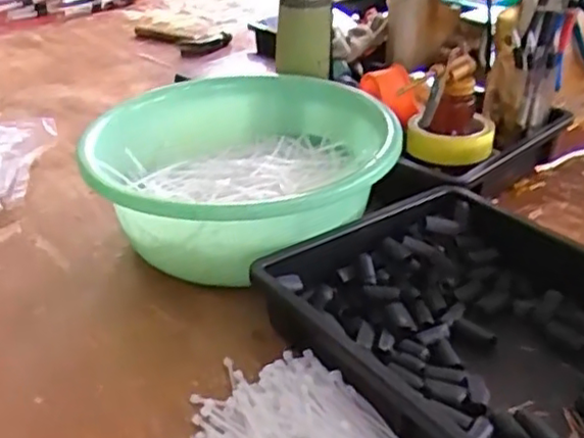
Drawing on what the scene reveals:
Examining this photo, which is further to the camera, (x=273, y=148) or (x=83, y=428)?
(x=273, y=148)

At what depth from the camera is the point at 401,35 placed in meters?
1.10

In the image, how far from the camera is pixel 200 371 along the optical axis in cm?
55.9

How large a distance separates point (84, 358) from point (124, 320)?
5.8 cm

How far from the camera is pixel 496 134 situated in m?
0.83

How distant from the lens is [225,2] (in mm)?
1533

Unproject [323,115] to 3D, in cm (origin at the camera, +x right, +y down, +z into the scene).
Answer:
(3.4, -11.6, 78.6)

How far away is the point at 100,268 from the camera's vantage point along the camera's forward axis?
0.69 m

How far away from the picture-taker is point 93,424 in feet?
1.67

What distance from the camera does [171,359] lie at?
56.9cm

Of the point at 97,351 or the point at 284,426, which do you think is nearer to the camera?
the point at 284,426

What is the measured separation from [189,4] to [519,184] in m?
0.96

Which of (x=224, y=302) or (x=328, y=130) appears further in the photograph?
(x=328, y=130)

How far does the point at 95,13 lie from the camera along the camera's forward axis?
151.9 centimetres

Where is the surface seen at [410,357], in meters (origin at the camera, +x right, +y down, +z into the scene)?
(0.092, 0.108, 0.555)

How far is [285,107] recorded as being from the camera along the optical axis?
0.79m

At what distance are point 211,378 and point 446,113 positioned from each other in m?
0.42

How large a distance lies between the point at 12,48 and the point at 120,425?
3.293ft

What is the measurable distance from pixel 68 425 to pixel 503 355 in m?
0.35

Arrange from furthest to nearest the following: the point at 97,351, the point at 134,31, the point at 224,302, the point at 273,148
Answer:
1. the point at 134,31
2. the point at 273,148
3. the point at 224,302
4. the point at 97,351

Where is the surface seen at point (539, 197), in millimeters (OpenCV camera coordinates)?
(273, -24, 802)

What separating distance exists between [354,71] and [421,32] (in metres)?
0.20

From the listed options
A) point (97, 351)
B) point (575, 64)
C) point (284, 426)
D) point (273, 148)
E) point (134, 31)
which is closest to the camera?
point (284, 426)
